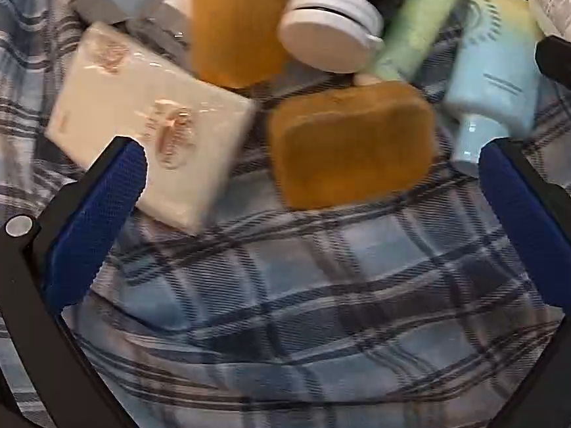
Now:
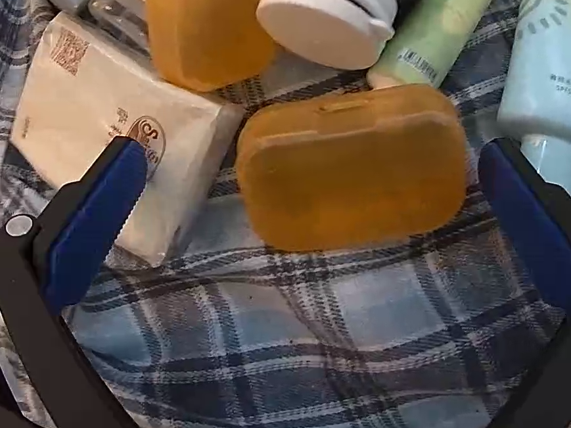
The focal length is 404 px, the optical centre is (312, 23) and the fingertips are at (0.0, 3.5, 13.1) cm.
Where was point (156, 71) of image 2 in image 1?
[193, 73]
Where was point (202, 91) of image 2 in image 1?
[231, 90]
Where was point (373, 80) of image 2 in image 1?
[361, 80]
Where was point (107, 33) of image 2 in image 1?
[140, 41]
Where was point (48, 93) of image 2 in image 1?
[90, 91]
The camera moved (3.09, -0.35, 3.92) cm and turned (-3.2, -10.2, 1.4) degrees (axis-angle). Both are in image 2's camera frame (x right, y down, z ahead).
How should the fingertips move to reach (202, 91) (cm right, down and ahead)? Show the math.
In image 1: (231, 90)
Lens distortion: small
Corrected for the turn = (231, 90) rotated by (3.2, 10.2, -1.4) degrees = (306, 67)
Disparity in x = 306 - 202 = 104 px
Pixels from centre = 306 - 312 = -6 px
Depth = (focal length × move right - pixels from centre × move ahead) / disparity = (404 × 3.09 - (-6) × 3.92) / 104 = (1248.36 - (-23.52)) / 104 = 1271.88 / 104 = 12.2 cm
Right of the camera = (x - centre x) × depth / focal length = (202 - 312) × 12.2 / 404 = -3.3 cm
Down from the camera = (y - centre y) × depth / focal length = (91 - 23) × 12.2 / 404 = 2.1 cm
From the fingertips = (right, down, depth) - fingertips = (-3.3, 2.1, 12.2) - (0.0, 3.5, 13.1) = (-3.3, -1.4, -0.9) cm
If I closed now, would that point be between the fingertips? maybe
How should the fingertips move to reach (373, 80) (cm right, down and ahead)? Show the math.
In image 1: (361, 80)
Lens distortion: small
Corrected for the turn = (361, 80) rotated by (3.2, 10.2, -1.4) degrees = (437, 57)
Disparity in x = 437 - 373 = 64 px
Pixels from centre = 437 - 312 = 125 px
Depth = (focal length × move right - pixels from centre × move ahead) / disparity = (404 × 3.09 - 125 × 3.92) / 64 = (1248.36 - 490) / 64 = 758.36 / 64 = 11.8 cm
Right of the camera = (x - centre x) × depth / focal length = (373 - 312) × 11.8 / 404 = 1.8 cm
Down from the camera = (y - centre y) × depth / focal length = (80 - 23) × 11.8 / 404 = 1.7 cm
From the fingertips = (right, down, depth) - fingertips = (1.8, 1.7, 11.8) - (0.0, 3.5, 13.1) = (1.8, -1.8, -1.3) cm
If I closed now, would that point be between the fingertips? no
